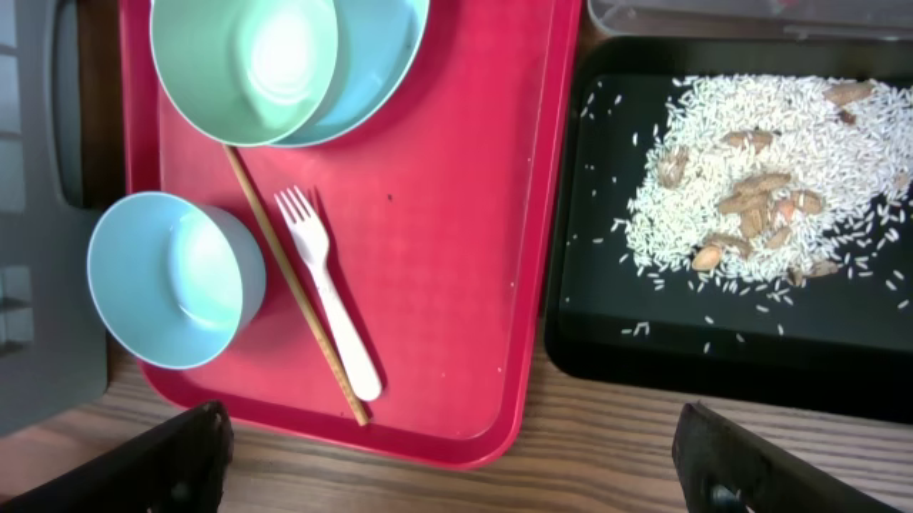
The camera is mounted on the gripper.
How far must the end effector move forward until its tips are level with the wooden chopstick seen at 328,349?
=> 20.0 centimeters.
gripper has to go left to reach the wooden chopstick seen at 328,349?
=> Yes.
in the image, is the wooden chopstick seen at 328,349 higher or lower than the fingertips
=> Higher.
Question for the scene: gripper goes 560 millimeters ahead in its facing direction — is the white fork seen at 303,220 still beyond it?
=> No.
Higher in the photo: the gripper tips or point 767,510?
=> The gripper tips.
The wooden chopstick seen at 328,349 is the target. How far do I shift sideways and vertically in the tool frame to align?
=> 8.9 centimeters left / 12.7 centimeters down.
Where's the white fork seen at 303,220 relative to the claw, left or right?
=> Left.
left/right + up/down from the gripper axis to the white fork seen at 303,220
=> 10.4 centimeters left / 3.9 centimeters down.
